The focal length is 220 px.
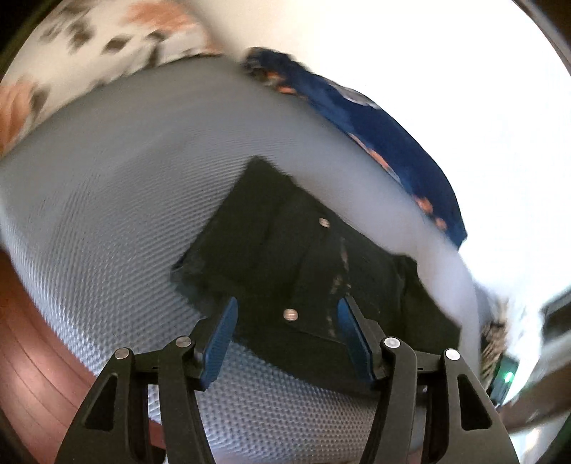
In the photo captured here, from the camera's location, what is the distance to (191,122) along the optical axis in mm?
239

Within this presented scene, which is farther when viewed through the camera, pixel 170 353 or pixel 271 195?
pixel 271 195

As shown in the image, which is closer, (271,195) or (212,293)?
(212,293)

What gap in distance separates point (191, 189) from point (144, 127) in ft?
0.380

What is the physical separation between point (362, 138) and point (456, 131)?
0.997 feet

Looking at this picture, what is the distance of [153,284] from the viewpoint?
147 mm

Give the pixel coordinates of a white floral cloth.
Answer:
[89,46]

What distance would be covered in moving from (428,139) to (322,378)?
0.633 m

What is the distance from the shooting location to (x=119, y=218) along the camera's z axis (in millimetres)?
151

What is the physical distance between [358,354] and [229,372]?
110mm

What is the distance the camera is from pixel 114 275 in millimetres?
131

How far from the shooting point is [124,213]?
6.10 inches

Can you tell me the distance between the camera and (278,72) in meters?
0.410

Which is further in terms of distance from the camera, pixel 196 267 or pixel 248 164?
pixel 248 164

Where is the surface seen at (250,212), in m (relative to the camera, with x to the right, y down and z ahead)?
(-0.035, -0.029, 0.215)

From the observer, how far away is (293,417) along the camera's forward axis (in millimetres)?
148

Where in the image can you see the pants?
[303, 257]

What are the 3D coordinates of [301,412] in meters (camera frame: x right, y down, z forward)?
(0.013, 0.151, 0.153)

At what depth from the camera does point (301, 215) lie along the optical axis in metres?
0.242
